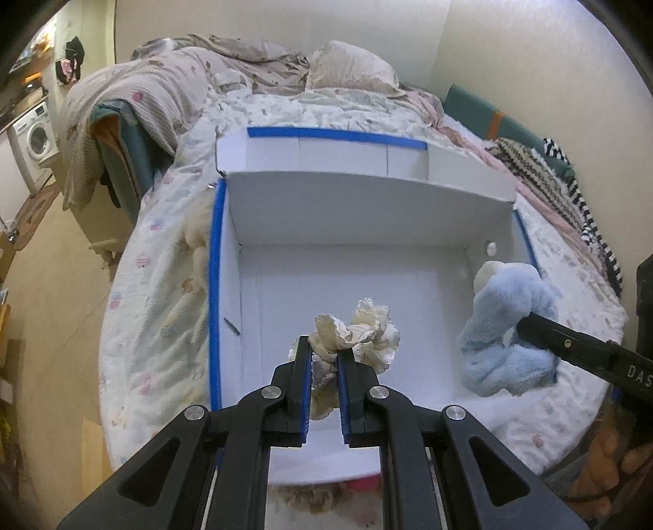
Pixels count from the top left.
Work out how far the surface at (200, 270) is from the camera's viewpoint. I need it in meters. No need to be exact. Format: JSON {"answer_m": 0.26}
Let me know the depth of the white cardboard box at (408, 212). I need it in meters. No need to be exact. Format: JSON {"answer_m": 0.25}
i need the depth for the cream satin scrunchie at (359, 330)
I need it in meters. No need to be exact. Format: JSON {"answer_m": 0.11}
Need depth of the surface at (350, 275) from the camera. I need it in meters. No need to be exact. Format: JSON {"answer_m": 0.30}
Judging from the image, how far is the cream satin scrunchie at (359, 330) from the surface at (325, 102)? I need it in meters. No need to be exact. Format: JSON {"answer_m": 0.91}
